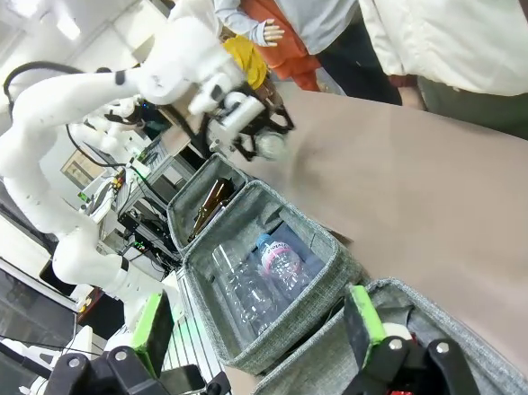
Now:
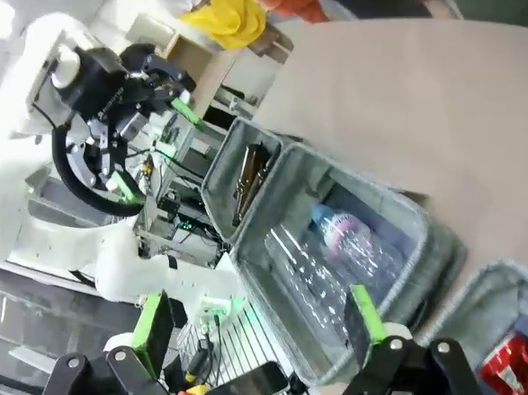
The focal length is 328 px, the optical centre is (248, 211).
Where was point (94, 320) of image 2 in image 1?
[28, 314]
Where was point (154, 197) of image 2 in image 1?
[116, 210]
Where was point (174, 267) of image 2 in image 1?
[125, 269]
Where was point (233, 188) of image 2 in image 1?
[195, 212]
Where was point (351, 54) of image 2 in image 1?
[324, 122]
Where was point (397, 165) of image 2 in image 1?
[334, 215]
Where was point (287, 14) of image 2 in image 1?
[284, 76]
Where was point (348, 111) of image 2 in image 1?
[308, 167]
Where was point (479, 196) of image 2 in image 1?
[392, 245]
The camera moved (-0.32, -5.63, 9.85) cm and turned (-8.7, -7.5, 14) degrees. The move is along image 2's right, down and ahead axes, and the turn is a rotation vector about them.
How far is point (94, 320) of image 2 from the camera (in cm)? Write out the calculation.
Same point in image 1: (28, 314)
Lens distortion: too large to triangulate
Depth by eye ~ 303.2 cm
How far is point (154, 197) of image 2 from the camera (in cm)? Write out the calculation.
Same point in image 1: (116, 210)
Lens distortion: too large to triangulate
Depth by eye ~ 225.0 cm
